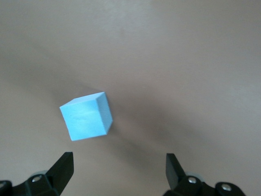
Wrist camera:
In the gripper frame, how far must I translate up or down so I'm aligned with the block at [87, 116]?
=> up by 0.9 inches
Checking alignment with the block at [87, 116]: does the arm go left or right?
=> left
What forward distance along the gripper's axis separates the fingertips from the block at [87, 116]?
=> approx. 3.3 inches
